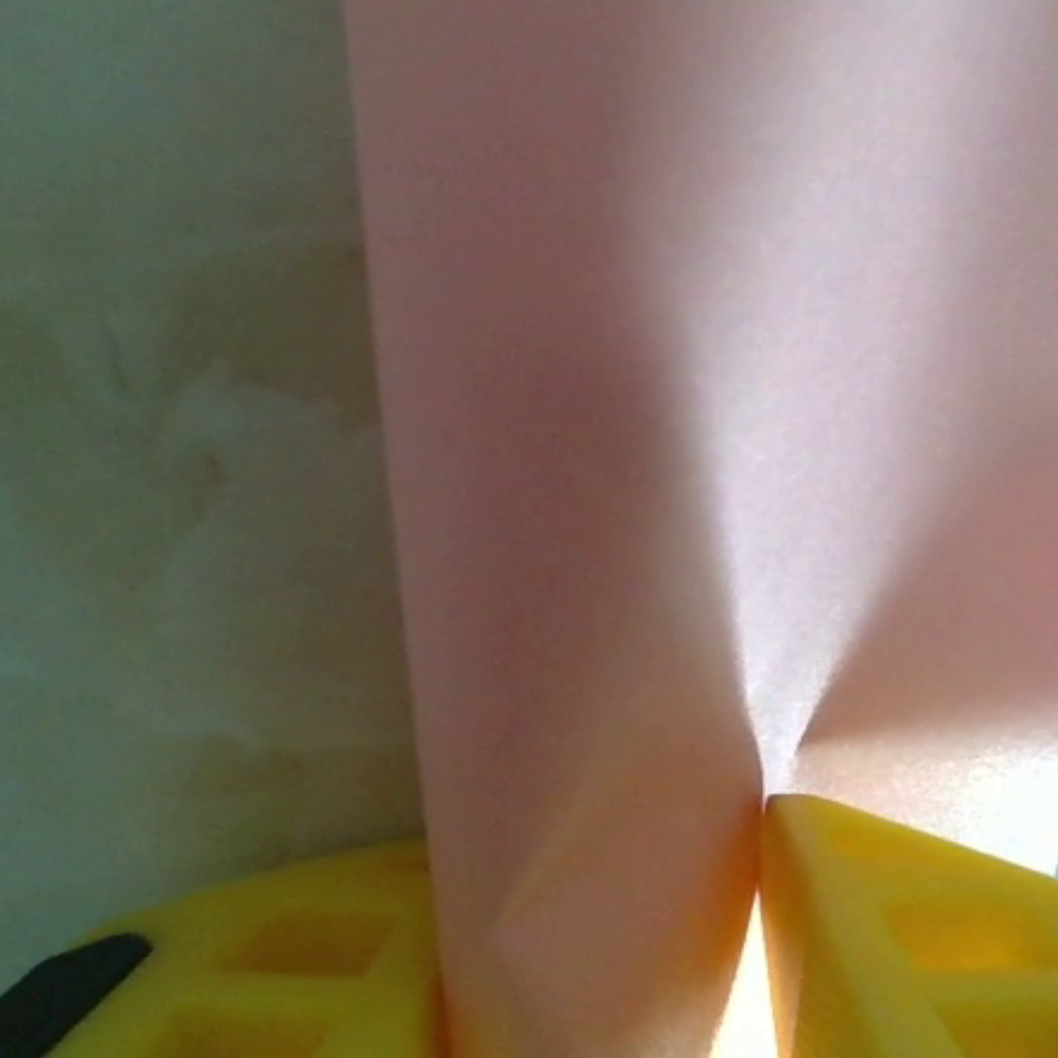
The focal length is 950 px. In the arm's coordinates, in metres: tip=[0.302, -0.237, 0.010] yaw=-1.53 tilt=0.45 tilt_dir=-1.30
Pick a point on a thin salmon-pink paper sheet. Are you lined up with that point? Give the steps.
Thin salmon-pink paper sheet: at (790, 233)
Going straight down, the gripper lands at: (635, 839)
Error right in the image ~ 0.010 m
Error up in the image ~ 0.059 m
Image right, in the arm's axes = (cos(yaw), sin(yaw)) = (cos(-1.53), sin(-1.53)) = (0.041, -0.999)
Image up, in the arm's axes = (-sin(yaw), cos(yaw)) = (0.999, 0.041)
Move = error right * image right + error up * image up = 0.010 * (0.041, -0.999) + 0.059 * (0.999, 0.041) = (0.059, -0.008) m
Target = tip + move = (0.302, -0.237) + (0.059, -0.008) = (0.361, -0.245) m
Length of the move = sqrt(0.059**2 + (-0.008)**2) = 0.060 m
Lined up (within 0.02 m)? 0.060 >= 0.02, so no
